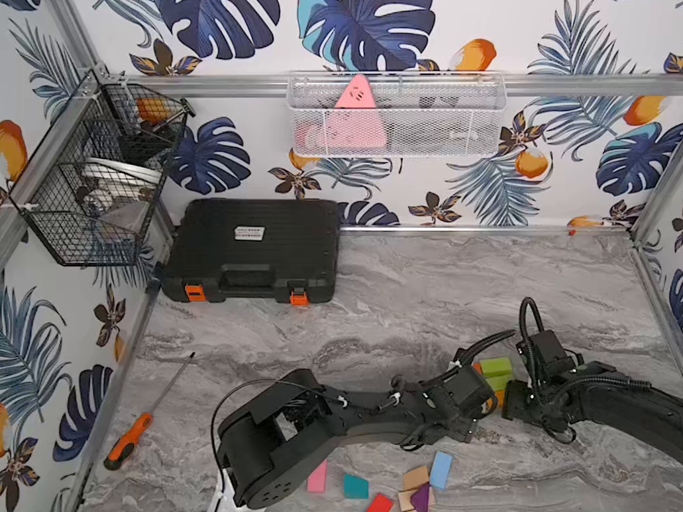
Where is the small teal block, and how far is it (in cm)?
(356, 487), 85.7 cm
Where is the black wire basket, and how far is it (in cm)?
(114, 144), 95.8 cm
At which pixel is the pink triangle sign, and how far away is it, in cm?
(356, 123), 88.2 cm
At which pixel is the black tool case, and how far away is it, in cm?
(234, 251), 111.8 cm
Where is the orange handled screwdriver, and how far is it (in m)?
(119, 453), 0.865 m
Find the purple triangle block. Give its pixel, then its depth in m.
(420, 497), 0.809 m
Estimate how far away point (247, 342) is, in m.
1.043
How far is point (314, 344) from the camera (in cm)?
103.9
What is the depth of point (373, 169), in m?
1.149
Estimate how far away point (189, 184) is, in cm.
119.0
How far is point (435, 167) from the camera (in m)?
1.140
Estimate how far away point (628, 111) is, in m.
1.018
